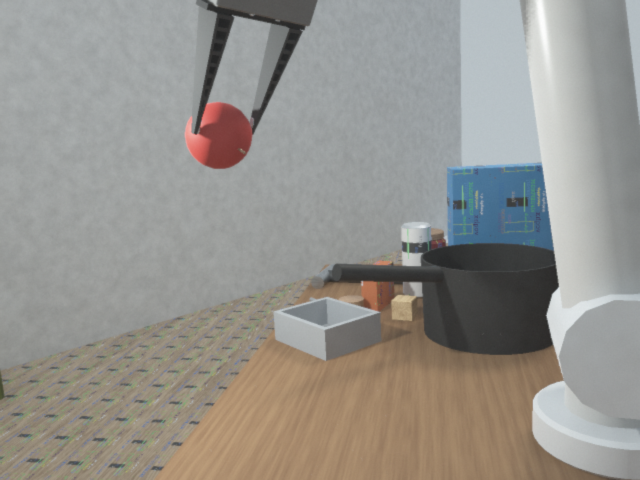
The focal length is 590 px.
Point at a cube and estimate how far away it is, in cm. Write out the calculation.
Location: (404, 308)
Edge pixels: (405, 295), (405, 320)
Span in pixels = 320 - 295 = 25 px
Physical span: about 4.0 cm
Depth = focal length * physical span / span in pixels = 590 * 4.0 / 25 = 94.4 cm
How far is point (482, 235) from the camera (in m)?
1.003
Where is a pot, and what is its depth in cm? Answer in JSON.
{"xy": [477, 296], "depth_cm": 78.1}
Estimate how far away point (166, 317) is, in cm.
358.9
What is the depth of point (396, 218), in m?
5.230
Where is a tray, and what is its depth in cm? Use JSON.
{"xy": [329, 337], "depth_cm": 79.9}
